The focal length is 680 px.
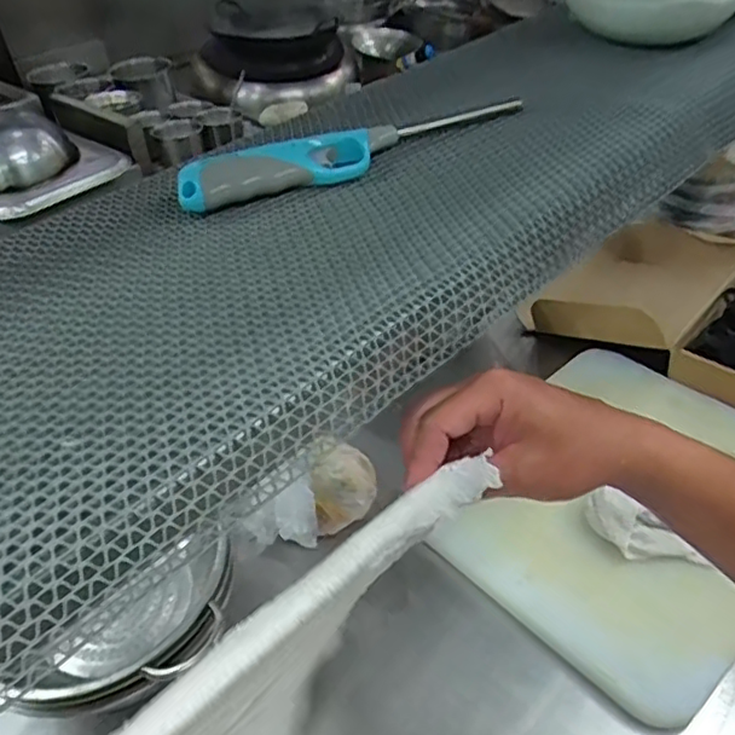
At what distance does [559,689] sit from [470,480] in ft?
1.19

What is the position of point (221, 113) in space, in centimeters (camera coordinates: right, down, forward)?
(-37.0, -64.6, 173.4)

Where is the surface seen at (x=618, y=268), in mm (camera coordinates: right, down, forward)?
(404, -159, 1100)

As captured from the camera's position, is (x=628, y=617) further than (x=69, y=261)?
No

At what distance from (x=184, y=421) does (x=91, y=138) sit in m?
1.38

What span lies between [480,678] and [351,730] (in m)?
0.12

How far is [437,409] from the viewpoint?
1.170ft

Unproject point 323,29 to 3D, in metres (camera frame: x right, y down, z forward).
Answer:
(-0.138, -1.055, 2.131)

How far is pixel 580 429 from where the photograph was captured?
354 millimetres

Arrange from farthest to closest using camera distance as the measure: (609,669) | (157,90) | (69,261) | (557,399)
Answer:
1. (157,90)
2. (69,261)
3. (609,669)
4. (557,399)

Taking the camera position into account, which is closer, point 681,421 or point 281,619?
point 281,619

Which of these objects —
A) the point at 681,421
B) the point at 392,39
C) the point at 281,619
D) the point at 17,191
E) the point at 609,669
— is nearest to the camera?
the point at 281,619

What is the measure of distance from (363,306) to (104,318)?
0.26 meters

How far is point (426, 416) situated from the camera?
360 mm

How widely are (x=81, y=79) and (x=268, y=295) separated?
5.382ft

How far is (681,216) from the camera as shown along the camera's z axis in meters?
1.05

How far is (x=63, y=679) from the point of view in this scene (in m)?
0.54

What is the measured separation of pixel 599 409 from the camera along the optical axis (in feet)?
1.20

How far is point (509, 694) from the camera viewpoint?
603 millimetres

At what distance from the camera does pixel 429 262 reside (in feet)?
2.44

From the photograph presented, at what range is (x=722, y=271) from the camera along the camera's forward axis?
0.98m

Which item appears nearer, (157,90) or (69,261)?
(69,261)
